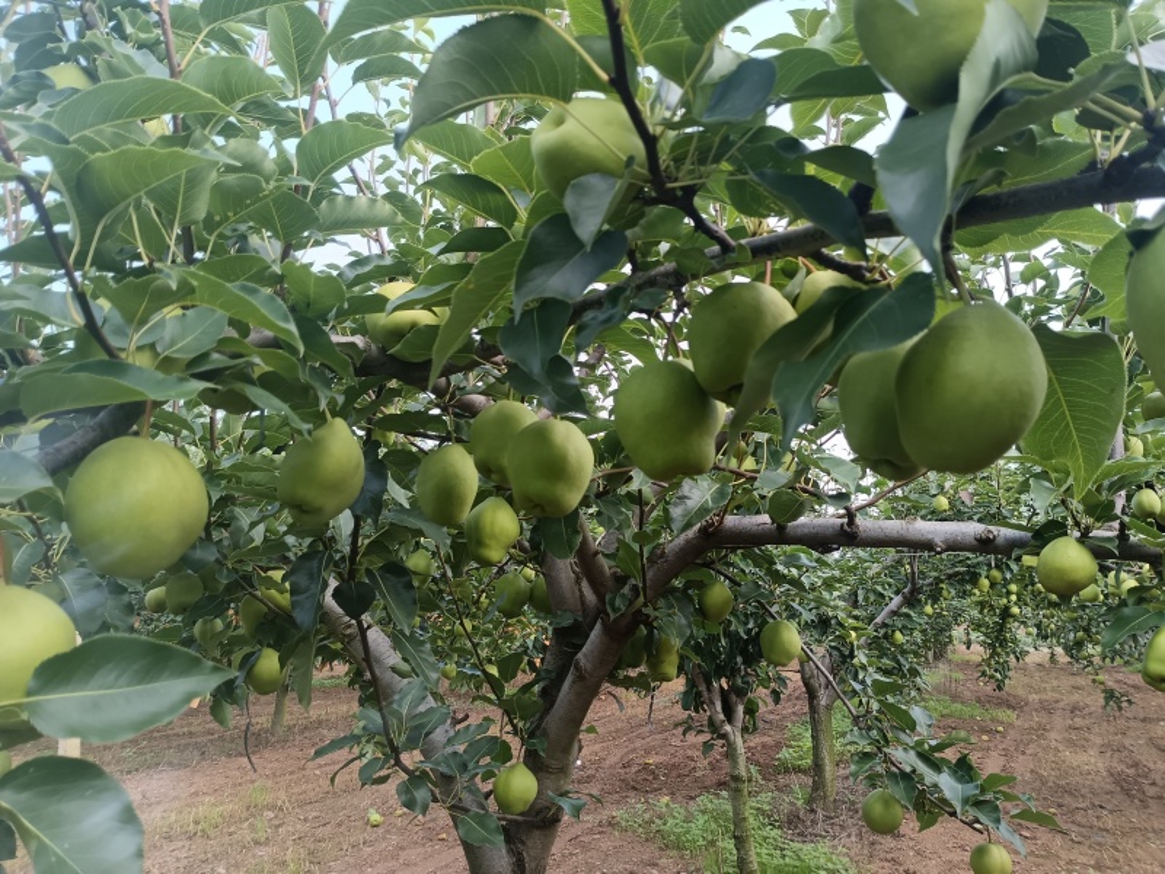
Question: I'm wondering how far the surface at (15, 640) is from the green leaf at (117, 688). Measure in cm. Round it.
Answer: 6 cm

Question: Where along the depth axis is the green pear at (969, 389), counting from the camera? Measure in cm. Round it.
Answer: 43 cm

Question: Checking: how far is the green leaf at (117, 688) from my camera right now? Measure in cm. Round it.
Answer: 45 cm

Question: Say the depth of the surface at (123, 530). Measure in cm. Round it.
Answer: 51 cm

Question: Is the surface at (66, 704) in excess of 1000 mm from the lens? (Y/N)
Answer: N

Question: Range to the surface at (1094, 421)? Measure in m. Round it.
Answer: 0.52 m

